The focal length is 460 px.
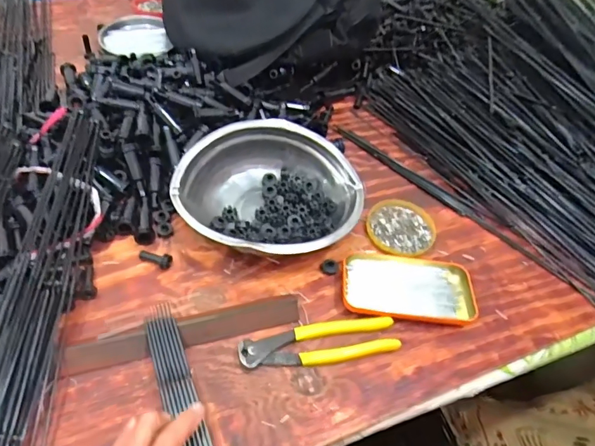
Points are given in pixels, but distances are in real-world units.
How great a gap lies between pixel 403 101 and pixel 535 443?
29.06 inches

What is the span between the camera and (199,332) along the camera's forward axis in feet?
1.54

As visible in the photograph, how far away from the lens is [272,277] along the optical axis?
1.726ft

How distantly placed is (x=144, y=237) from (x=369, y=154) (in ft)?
1.15

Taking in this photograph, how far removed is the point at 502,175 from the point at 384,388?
1.167 ft

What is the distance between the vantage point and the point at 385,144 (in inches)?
27.63

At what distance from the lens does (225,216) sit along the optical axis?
555 millimetres

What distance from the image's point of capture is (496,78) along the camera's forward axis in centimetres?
69.9

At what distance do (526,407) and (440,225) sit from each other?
77.7 cm

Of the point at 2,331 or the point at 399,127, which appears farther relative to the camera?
the point at 399,127

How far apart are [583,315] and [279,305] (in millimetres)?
356

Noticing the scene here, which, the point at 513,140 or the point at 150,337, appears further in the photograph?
the point at 513,140

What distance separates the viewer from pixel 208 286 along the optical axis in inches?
20.04

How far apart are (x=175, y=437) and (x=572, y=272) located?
1.663ft

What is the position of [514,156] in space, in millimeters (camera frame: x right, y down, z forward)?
(299, -92, 657)

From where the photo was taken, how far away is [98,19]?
87.3 cm

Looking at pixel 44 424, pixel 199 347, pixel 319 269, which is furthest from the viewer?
pixel 319 269

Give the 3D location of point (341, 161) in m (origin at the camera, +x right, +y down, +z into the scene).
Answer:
(0.053, -0.076, 0.573)

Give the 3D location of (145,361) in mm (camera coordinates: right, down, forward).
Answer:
(-152, 138, 442)

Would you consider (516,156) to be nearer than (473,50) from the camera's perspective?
Yes

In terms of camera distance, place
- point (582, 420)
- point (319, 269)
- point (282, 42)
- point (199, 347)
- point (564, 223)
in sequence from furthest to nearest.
1. point (582, 420)
2. point (282, 42)
3. point (564, 223)
4. point (319, 269)
5. point (199, 347)

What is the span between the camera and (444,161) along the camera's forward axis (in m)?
0.68

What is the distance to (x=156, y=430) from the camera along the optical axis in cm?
36.7
